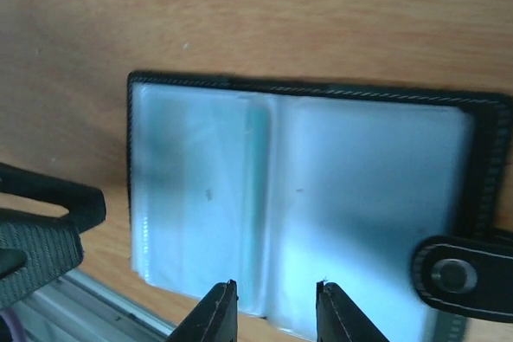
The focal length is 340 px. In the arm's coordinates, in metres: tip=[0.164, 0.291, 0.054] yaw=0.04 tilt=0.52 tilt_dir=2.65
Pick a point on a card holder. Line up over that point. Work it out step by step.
Card holder: at (279, 187)
Going straight down, the gripper lands at: (319, 254)
Error right in the image: about -0.017 m
Error up in the image: about 0.024 m
Image right, in the arm's axes = (cos(yaw), sin(yaw)) = (cos(0.04), sin(0.04)) = (0.999, 0.040)
Image up, in the arm's axes = (-sin(yaw), cos(yaw)) = (-0.040, 0.999)
Move = error right * image right + error up * image up = -0.017 * (0.999, 0.040) + 0.024 * (-0.040, 0.999) = (-0.018, 0.023) m
Target = tip + move = (0.164, 0.291) + (-0.018, 0.023) = (0.146, 0.314) m
Distance to move = sqrt((-0.018)^2 + 0.023^2) = 0.029 m
Lined up before the move (within 0.02 m)? 0.029 >= 0.02, so no
